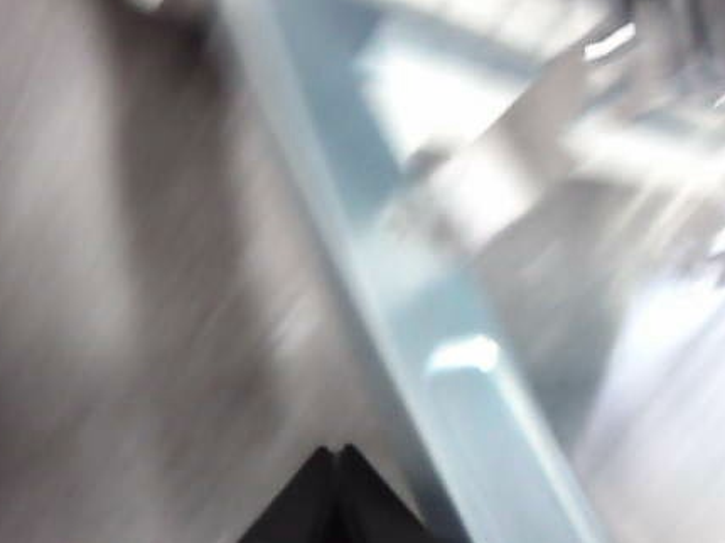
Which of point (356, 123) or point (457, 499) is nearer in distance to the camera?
point (457, 499)

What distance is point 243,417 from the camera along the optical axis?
0.172 m

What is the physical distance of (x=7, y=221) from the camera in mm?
142

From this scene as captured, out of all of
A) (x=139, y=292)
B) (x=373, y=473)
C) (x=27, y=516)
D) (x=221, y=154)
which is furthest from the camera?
(x=221, y=154)

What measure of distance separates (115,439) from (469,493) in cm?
6.9

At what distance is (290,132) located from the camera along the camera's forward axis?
0.158 metres

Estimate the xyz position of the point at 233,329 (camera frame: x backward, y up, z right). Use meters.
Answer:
(-0.174, -0.013, -0.030)

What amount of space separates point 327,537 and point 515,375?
8.8 centimetres

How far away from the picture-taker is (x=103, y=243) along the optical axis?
154 mm

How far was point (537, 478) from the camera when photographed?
6.64 inches

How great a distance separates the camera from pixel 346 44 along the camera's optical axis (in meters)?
0.175

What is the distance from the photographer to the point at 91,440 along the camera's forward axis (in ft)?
0.474

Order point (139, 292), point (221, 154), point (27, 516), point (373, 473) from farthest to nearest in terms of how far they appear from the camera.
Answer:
point (221, 154)
point (139, 292)
point (27, 516)
point (373, 473)

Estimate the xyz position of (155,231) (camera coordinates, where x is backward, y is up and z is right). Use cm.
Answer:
(-16.4, 0.9, -4.5)

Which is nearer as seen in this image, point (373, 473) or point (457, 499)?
point (373, 473)

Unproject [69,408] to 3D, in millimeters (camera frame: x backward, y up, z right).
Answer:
(-142, -26, -55)

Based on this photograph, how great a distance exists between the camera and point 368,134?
0.173 metres

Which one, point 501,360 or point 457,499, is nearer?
point 457,499

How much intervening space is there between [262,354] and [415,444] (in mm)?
51

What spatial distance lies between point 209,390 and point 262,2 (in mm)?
83

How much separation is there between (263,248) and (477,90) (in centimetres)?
7.6

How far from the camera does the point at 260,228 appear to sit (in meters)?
0.186

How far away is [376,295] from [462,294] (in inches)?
1.38
